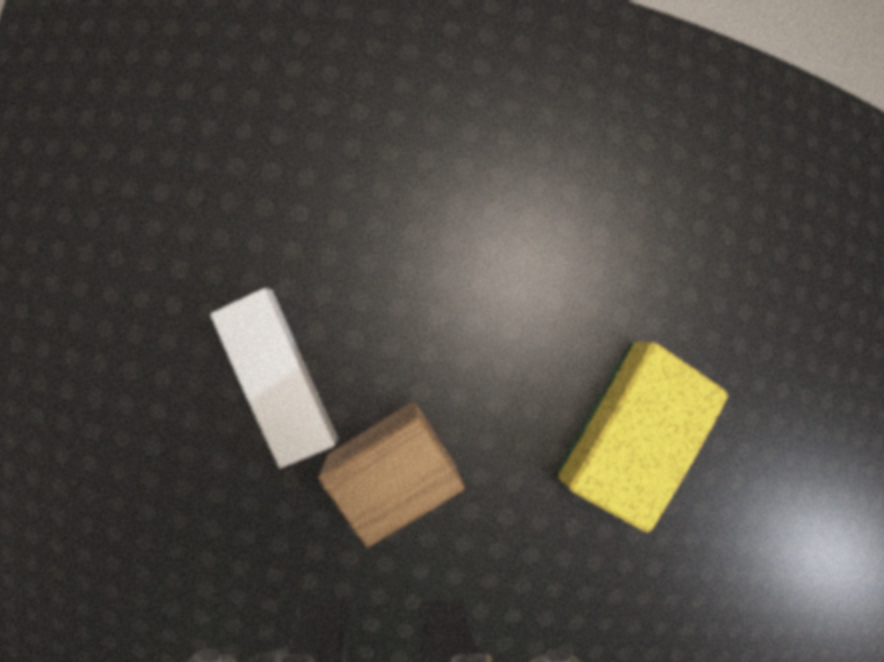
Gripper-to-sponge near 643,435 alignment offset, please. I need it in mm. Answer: right 137, up 2
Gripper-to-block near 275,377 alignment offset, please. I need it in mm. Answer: left 56, up 32
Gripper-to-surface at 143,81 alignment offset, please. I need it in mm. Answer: left 144, up 207
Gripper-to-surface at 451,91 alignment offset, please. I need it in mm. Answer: right 38, up 190
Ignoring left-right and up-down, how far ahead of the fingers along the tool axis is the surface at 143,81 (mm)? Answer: 214
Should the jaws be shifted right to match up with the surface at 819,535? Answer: yes
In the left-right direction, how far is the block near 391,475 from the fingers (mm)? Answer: right 4
